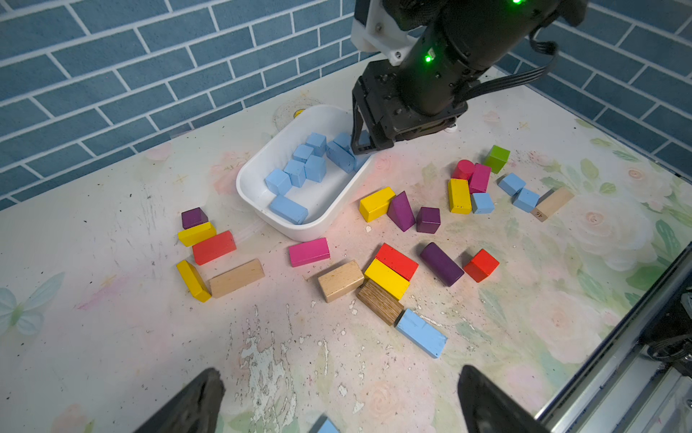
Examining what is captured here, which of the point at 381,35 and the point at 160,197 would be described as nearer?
the point at 381,35

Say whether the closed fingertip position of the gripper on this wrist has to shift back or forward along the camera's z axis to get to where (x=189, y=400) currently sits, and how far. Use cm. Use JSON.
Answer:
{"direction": "back", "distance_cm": 2.0}

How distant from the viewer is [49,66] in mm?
361

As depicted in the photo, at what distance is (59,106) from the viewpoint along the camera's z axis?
1.291 ft

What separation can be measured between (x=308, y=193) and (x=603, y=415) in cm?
47.8

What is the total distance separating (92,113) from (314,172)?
0.398m

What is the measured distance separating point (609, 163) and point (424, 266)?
0.440 metres

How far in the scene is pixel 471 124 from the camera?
0.518 meters

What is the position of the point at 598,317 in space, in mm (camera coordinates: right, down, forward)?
(363, 110, 336)

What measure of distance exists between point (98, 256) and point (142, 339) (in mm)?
164

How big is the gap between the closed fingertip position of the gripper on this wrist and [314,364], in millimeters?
243

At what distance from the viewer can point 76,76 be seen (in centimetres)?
38.3

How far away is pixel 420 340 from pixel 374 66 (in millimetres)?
294

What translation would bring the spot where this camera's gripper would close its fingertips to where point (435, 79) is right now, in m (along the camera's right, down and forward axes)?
(0.074, -0.158, 0.088)

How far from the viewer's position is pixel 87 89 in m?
0.400

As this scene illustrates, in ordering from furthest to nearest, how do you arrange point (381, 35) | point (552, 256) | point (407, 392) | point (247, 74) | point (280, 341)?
1. point (247, 74)
2. point (552, 256)
3. point (280, 341)
4. point (407, 392)
5. point (381, 35)

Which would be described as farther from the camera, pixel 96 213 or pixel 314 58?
pixel 314 58

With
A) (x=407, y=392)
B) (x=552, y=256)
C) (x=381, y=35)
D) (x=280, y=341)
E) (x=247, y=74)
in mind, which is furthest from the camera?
(x=247, y=74)

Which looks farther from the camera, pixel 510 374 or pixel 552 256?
pixel 552 256

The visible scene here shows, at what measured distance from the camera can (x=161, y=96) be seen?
46.4cm

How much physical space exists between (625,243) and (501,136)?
26.0 centimetres

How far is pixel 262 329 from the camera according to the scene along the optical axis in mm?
331

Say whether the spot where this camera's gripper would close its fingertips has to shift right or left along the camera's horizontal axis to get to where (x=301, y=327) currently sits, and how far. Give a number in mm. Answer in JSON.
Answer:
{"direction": "left", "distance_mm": 50}

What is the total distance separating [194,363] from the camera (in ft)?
1.027

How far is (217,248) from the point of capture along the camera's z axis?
0.376m

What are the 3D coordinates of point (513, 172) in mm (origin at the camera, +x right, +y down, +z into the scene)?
(331, -104, 456)

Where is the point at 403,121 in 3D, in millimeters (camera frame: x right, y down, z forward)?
(57, -91, 213)
